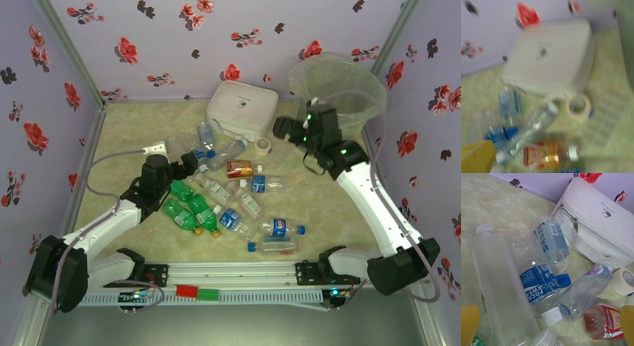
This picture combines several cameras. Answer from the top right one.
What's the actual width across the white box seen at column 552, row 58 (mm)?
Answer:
~261 millimeters
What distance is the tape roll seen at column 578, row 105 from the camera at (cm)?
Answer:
~38.1 centimeters
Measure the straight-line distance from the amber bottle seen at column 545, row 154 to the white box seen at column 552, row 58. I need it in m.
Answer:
~0.246 meters
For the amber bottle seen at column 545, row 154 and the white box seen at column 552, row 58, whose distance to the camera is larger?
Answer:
The white box
